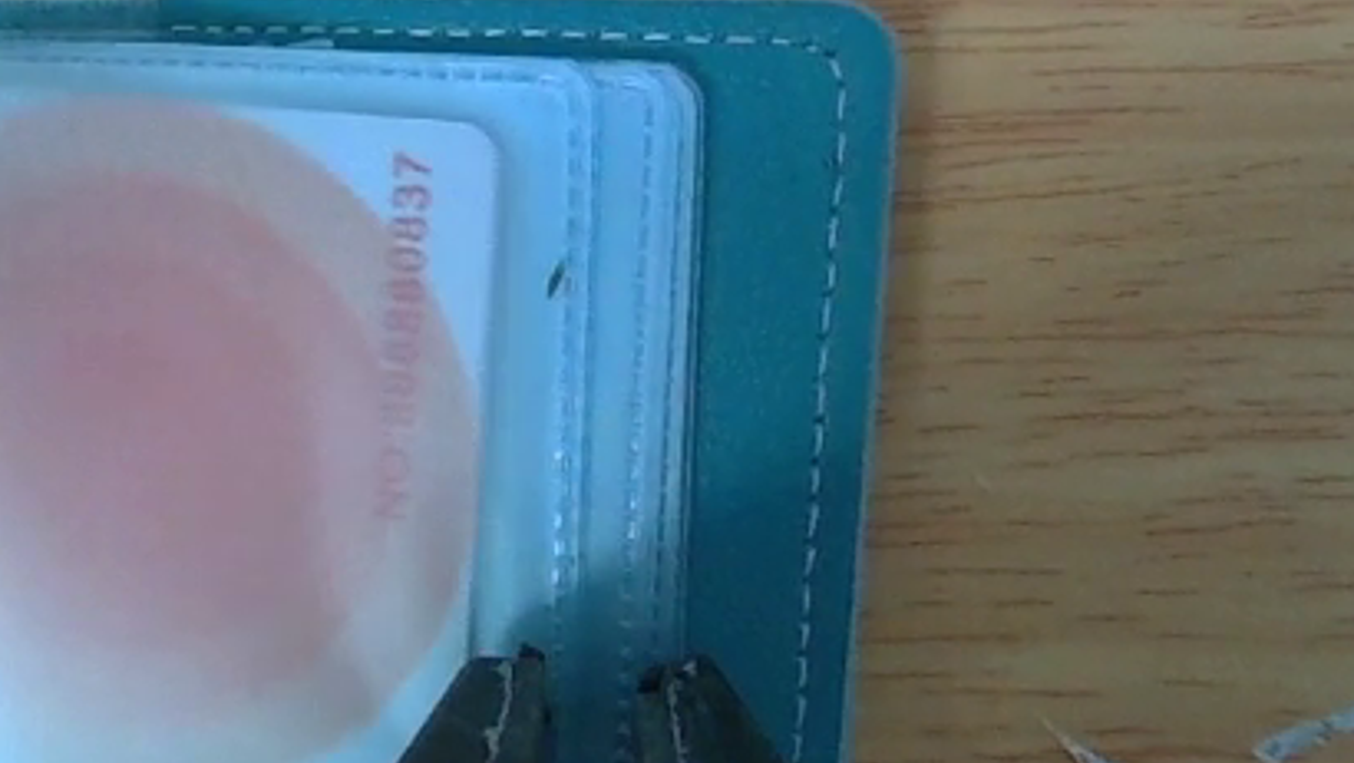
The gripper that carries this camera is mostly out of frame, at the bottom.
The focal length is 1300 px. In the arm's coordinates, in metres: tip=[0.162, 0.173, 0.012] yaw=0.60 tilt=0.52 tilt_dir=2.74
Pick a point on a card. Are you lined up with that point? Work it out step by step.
Card: at (170, 335)
Where the gripper would land: (590, 728)
Gap right in the image ≈ -0.030 m
Gap up in the image ≈ 0.028 m
Image right, in the arm's axes = (cos(yaw), sin(yaw)) = (cos(0.60), sin(0.60)) = (0.825, 0.565)
Image up, in the arm's axes = (-sin(yaw), cos(yaw)) = (-0.565, 0.825)
Move = gap right × image right + gap up × image up = -0.030 × (0.825, 0.565) + 0.028 × (-0.565, 0.825) = (-0.041, 0.006) m
Goal = tip + move = (0.162, 0.173) + (-0.041, 0.006) = (0.121, 0.179) m
Distance to move = √((-0.041)² + 0.006²) = 0.041 m
Lined up (within 0.02 m)? 0.041 ≥ 0.02, so no
